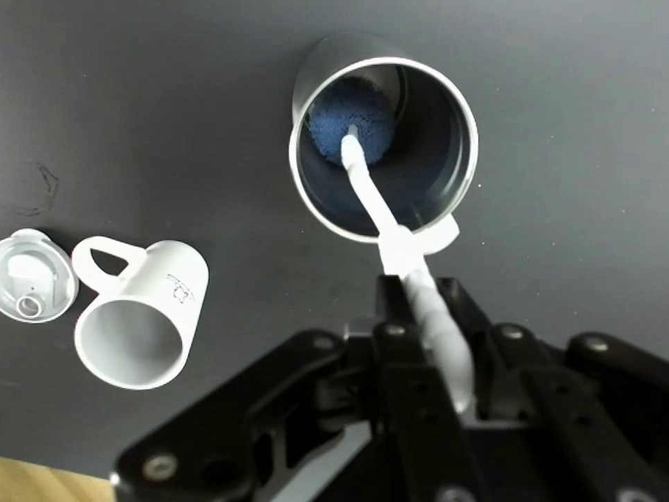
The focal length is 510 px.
Operator: Which object, the surface at (412, 40) or the surface at (647, 300), has more distance to the camera?
Robot: surface at (647, 300)
Operator: Which object, the white mug at (182, 279) or the surface at (537, 379), has more distance to the camera?
Robot: white mug at (182, 279)
Operator: Which object, the surface at (515, 355) or the surface at (64, 132), has more distance to the camera?
Robot: surface at (64, 132)
Operator: Which object, the surface at (303, 279) or the surface at (591, 372), has more distance to the camera?
Robot: surface at (303, 279)
Operator: How long would a straight line from the surface at (647, 300) to the white mug at (182, 279) be in meters? Roughly is fine. Digits only.
Robot: 0.47
